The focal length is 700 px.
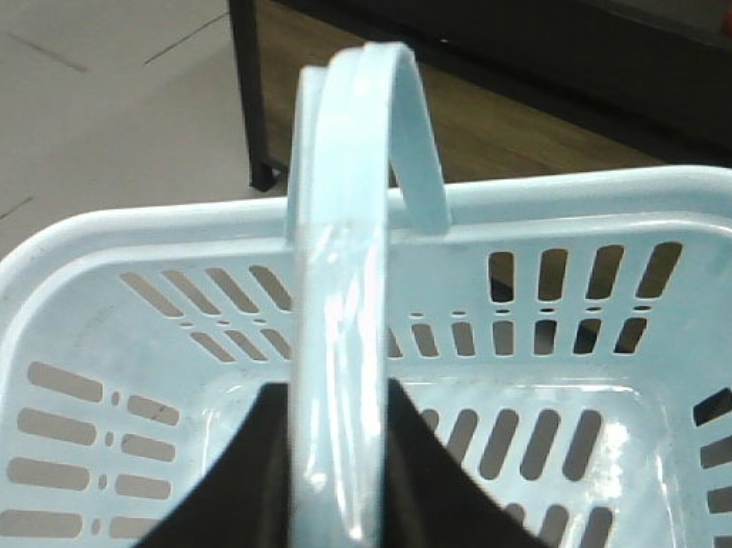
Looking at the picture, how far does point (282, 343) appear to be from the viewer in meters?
0.330

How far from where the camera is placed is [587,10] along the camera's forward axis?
35.35 inches

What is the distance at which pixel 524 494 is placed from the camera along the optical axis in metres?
0.331

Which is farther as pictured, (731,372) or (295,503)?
(731,372)

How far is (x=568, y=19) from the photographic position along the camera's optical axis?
0.920 m

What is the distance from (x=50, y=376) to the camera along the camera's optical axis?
26.3 centimetres

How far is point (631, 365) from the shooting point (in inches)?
11.89

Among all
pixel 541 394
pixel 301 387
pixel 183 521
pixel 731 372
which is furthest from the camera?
pixel 541 394

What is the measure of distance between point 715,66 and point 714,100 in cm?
4.4

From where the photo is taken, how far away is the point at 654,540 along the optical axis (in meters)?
0.308

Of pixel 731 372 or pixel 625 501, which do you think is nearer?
pixel 731 372

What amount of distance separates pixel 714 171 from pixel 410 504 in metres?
0.166

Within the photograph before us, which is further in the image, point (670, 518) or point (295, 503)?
point (670, 518)

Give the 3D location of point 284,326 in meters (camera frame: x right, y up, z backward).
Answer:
(-0.036, -0.023, -0.311)

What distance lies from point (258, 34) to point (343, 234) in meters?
1.372

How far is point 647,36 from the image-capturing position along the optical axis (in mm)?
875

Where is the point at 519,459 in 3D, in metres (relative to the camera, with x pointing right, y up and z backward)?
(0.071, -0.086, -0.336)

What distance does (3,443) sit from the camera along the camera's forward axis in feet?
0.784

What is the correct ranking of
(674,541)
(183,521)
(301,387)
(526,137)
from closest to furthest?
(183,521) < (301,387) < (674,541) < (526,137)

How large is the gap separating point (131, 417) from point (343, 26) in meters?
1.051

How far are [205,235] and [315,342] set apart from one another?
0.163 m

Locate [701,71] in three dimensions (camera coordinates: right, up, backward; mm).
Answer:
(401, 243, -865)

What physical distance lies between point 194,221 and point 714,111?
82.2cm
